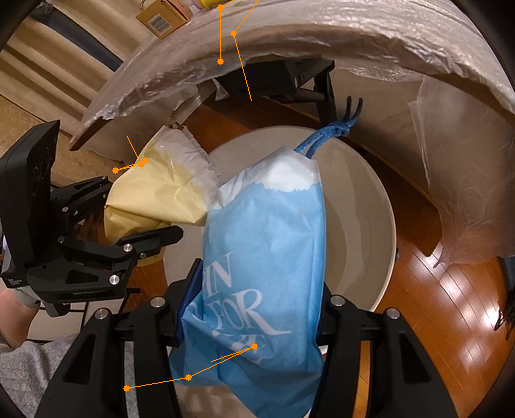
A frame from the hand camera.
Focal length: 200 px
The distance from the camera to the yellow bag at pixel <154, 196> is 11.6 cm.
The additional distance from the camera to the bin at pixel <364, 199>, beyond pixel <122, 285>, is 8.1 cm.
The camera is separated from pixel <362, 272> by 17.0 cm.
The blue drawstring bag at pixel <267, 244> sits 8.2 cm from the camera.
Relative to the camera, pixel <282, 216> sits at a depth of 8.4 cm.
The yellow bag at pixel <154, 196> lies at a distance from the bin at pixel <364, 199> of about 18.6 cm.
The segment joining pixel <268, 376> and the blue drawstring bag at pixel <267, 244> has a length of 5.8 cm.
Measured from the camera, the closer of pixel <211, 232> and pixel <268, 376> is pixel <268, 376>.
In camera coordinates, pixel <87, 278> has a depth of 8.8 cm.
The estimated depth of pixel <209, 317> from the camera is 8.0 cm.
